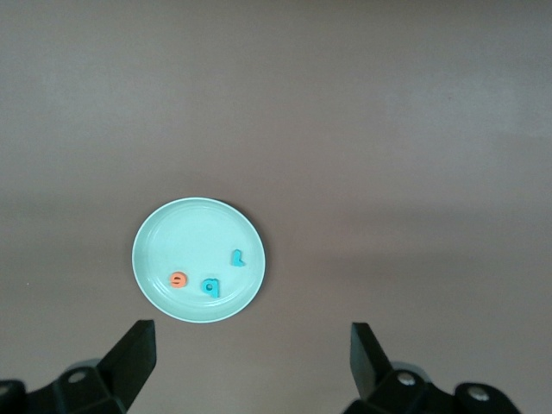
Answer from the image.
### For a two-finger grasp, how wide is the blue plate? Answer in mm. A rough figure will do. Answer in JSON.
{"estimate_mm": 200}

